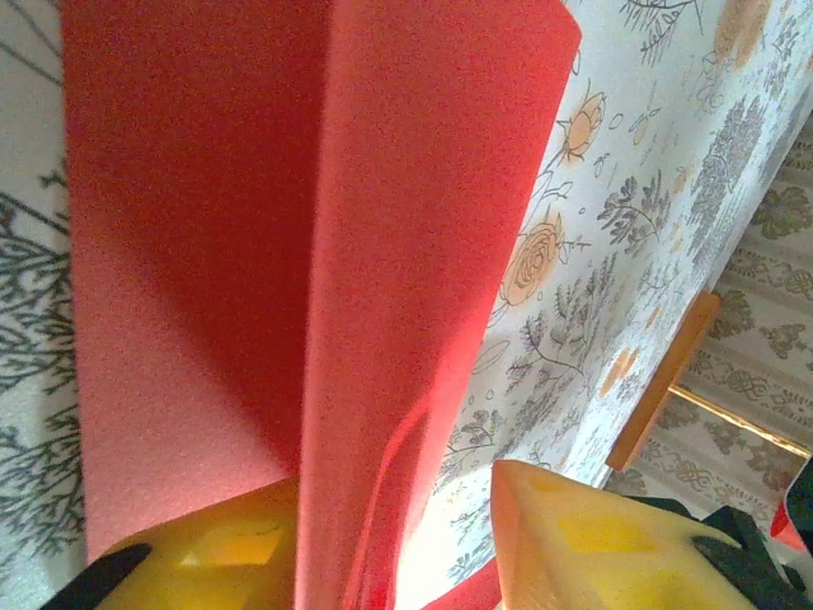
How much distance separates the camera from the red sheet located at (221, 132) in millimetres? 57
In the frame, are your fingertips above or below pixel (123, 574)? above
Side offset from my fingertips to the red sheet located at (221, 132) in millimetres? left: 24
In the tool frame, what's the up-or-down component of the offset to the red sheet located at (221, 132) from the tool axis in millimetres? up: 65
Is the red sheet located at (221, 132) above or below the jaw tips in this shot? above
